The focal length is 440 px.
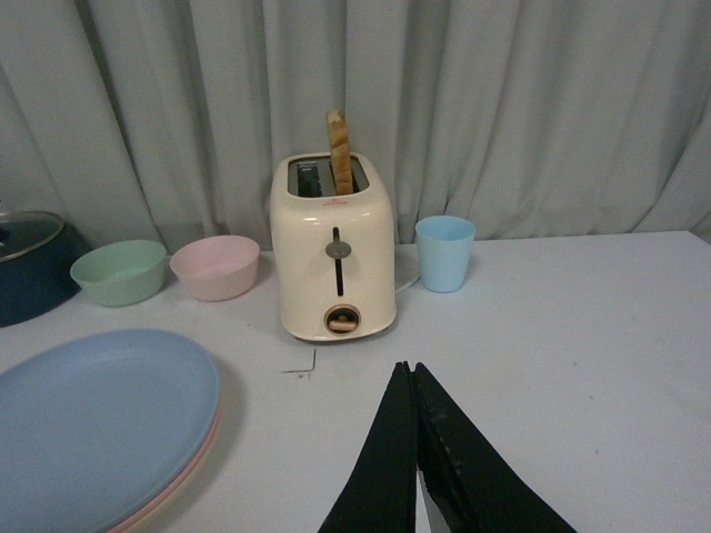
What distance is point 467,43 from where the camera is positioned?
1.740 feet

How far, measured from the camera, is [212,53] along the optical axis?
1.740 feet

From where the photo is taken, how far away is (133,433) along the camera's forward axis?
394 millimetres

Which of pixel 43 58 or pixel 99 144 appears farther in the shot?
pixel 99 144

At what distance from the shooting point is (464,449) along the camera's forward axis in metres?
0.070

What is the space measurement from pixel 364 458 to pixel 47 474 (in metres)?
0.413

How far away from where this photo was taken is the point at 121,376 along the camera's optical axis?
0.459 meters

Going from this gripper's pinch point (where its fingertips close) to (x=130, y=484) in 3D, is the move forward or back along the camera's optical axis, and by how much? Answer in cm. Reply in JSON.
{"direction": "forward", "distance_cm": 24.9}

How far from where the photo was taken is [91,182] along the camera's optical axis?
618mm

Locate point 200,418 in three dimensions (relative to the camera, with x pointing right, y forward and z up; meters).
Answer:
(-0.138, 0.390, -0.130)

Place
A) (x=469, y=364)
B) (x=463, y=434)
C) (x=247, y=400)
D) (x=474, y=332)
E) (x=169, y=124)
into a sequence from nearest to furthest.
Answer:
(x=463, y=434) < (x=247, y=400) < (x=469, y=364) < (x=474, y=332) < (x=169, y=124)

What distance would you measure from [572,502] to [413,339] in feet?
0.733

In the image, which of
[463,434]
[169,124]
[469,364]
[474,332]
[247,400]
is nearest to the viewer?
[463,434]

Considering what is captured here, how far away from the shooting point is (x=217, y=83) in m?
0.550

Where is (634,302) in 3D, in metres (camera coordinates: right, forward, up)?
(0.359, 0.564, -0.039)

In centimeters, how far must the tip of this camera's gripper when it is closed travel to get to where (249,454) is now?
31.7

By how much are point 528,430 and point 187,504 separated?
292mm

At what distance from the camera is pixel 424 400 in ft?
0.272

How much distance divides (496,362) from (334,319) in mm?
179

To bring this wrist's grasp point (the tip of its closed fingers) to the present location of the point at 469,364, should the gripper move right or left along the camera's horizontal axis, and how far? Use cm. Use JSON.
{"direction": "right", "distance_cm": 11.3}

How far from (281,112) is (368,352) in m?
0.322

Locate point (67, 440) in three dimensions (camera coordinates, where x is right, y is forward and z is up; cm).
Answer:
(-25.9, 39.2, -15.1)

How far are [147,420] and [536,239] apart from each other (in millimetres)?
621

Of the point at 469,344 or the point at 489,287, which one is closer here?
the point at 469,344

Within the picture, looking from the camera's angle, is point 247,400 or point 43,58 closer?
point 247,400

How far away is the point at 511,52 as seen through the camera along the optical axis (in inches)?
21.74

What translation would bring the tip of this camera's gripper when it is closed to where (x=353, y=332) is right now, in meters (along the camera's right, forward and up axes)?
(-0.010, 0.385, -0.044)
